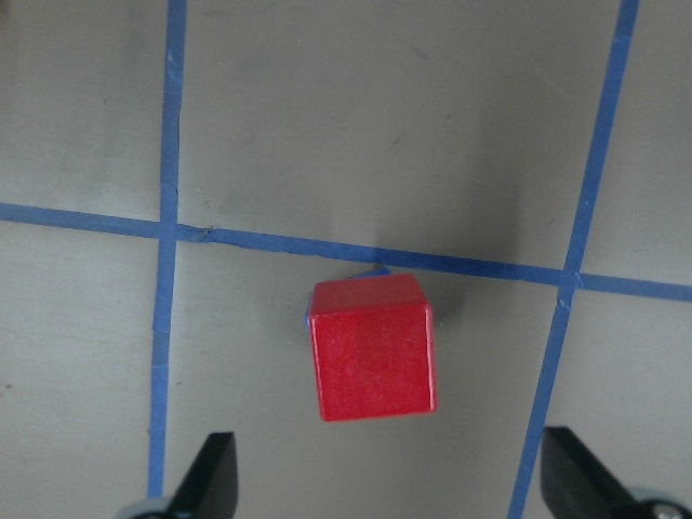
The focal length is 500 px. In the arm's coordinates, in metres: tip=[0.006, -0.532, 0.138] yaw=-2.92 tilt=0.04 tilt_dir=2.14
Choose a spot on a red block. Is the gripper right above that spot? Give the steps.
Red block: pixel (371, 323)
Going straight down, the gripper lands at: (375, 381)
Error right in the picture ≈ -0.002 m
Error up in the picture ≈ 0.025 m
Picture right, in the arm's axes = (cos(yaw), sin(yaw)) = (cos(-2.92), sin(-2.92)) = (-0.976, -0.220)
Picture up, in the arm's axes = (-sin(yaw), cos(yaw)) = (0.220, -0.976)
Move = error right × picture right + error up × picture up = -0.002 × (-0.976, -0.220) + 0.025 × (0.220, -0.976) = (0.007, -0.024) m
Target = tip + move = (0.006, -0.532) + (0.007, -0.024) = (0.013, -0.556) m
Length of the move = √(0.007² + (-0.024)²) = 0.025 m
Lined up (within 0.02 m)? 0.025 ≥ 0.02, so no
